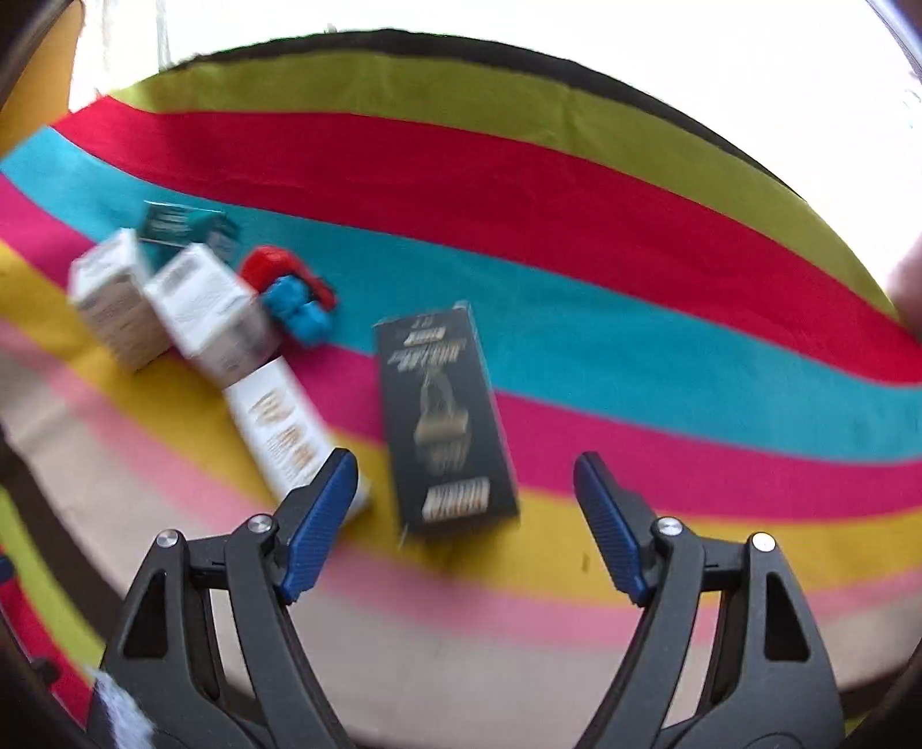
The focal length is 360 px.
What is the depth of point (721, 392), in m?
0.167
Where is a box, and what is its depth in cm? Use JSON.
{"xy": [449, 458], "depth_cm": 12.0}
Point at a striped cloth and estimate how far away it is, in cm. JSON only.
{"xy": [670, 316], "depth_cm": 18.2}
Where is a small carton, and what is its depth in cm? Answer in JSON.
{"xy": [212, 316], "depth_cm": 13.9}
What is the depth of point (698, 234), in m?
0.177
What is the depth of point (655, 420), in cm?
16.5
